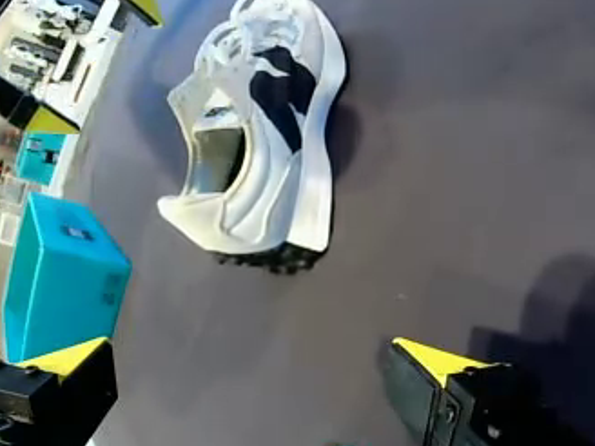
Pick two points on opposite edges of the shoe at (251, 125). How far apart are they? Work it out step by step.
Physical size: about 12.0 cm
Opposite edges: (177, 118), (323, 132)
Size in the image = sqrt((323 - 177)^2 + (132 - 118)^2) = 147 px
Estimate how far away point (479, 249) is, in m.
0.203
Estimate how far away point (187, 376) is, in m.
0.379
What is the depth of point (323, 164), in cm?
30.3
